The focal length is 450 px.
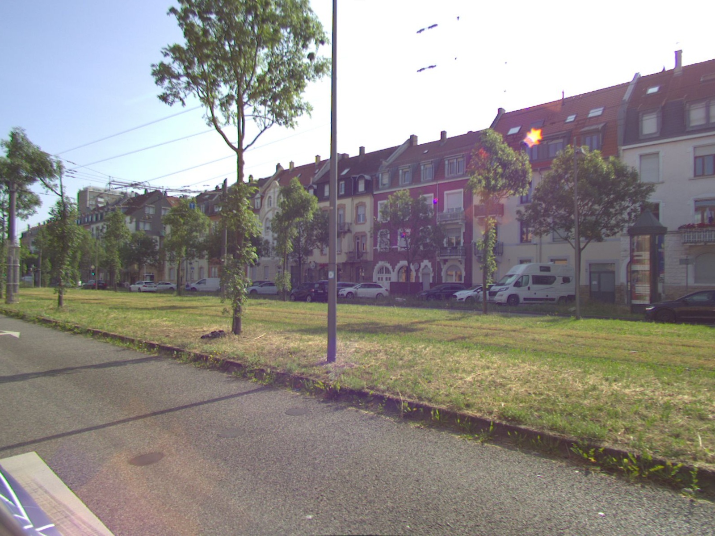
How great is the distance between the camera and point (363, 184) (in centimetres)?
5031

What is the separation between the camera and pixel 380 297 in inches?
1320

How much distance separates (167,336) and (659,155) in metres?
34.4

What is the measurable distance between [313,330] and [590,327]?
8202mm

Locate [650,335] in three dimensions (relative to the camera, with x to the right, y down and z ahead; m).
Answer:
(7.02, 1.58, 10.59)

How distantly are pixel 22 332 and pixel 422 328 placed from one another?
10.6 metres

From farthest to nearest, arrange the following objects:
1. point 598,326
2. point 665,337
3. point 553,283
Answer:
1. point 553,283
2. point 598,326
3. point 665,337

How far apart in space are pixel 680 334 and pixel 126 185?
27.8 meters

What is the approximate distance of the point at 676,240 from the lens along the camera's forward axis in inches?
1186

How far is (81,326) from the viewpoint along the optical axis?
11604mm

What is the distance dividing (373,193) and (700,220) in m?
29.1

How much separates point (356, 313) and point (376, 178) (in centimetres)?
3333

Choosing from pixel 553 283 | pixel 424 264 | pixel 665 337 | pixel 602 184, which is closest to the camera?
pixel 665 337

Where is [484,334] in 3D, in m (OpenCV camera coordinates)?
(3.02, 1.54, 10.54)

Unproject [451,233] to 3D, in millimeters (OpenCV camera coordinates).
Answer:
(8967, -3194, 42213)

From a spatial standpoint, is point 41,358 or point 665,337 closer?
point 41,358

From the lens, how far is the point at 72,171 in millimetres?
24384

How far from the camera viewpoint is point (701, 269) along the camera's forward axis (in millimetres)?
29470

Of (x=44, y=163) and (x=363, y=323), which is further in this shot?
(x=44, y=163)

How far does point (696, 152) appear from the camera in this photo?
2975 cm

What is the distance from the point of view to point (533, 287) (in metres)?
27.1

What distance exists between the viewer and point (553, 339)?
9.87 m

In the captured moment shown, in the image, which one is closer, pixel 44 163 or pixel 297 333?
pixel 297 333
